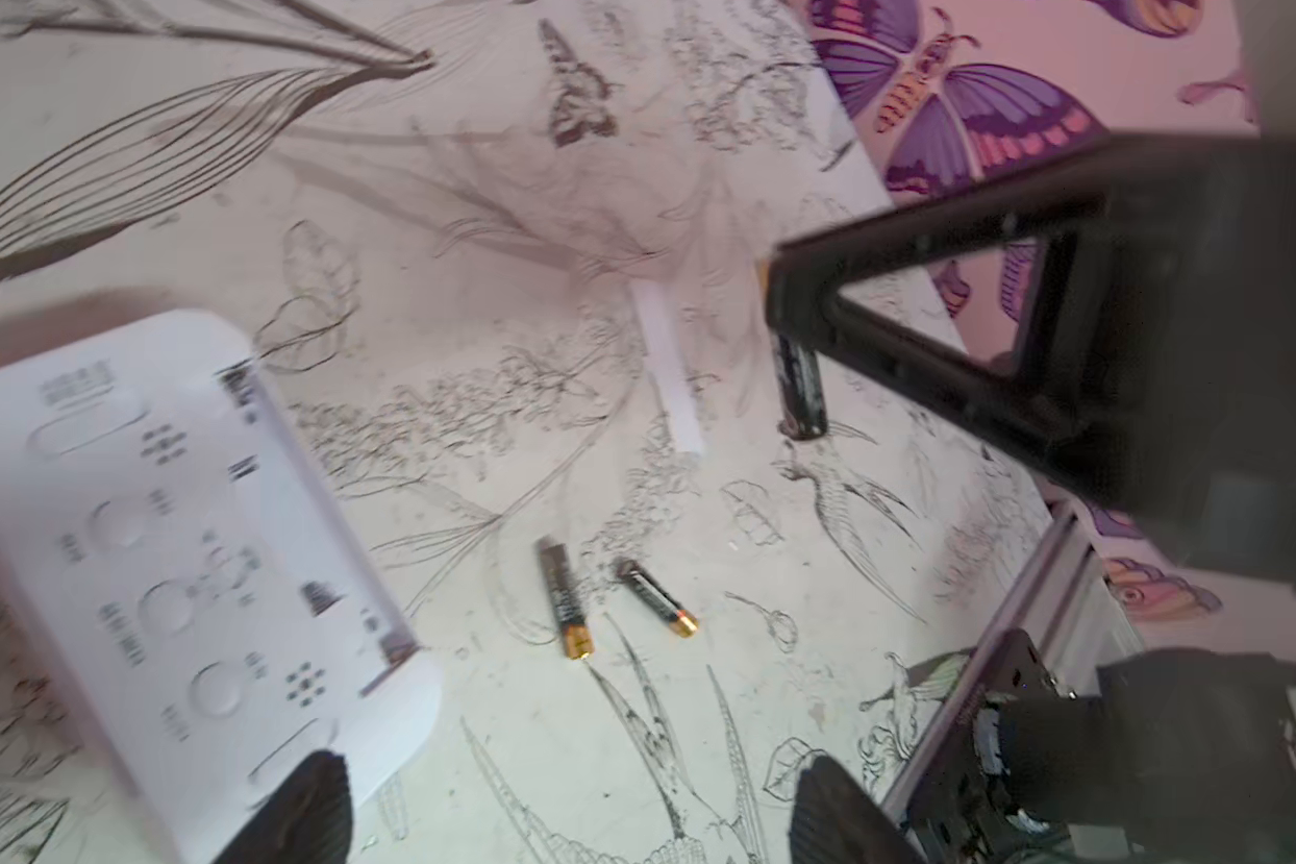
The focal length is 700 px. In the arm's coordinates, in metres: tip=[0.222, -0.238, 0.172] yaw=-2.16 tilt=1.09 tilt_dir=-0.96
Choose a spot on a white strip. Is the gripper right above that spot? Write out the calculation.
White strip: pixel (648, 294)
Where the gripper would land: (266, 806)
Error right in the picture: about 0.157 m
Error up in the picture: about 0.241 m
Picture right, in the arm's axes = (cos(yaw), sin(yaw)) = (cos(-2.16), sin(-2.16)) = (-0.556, -0.831)
Picture up, in the arm's axes = (-sin(yaw), cos(yaw)) = (0.831, -0.556)
Move = error right * picture right + error up * picture up = 0.157 * (-0.556, -0.831) + 0.241 * (0.831, -0.556) = (0.113, -0.264) m
New position = tip + move = (0.222, -0.238) + (0.113, -0.264) = (0.335, -0.502) m
Distance to move = sqrt(0.113^2 + (-0.264)^2) = 0.287 m
Lined up (within 0.02 m)? 0.287 >= 0.02, so no
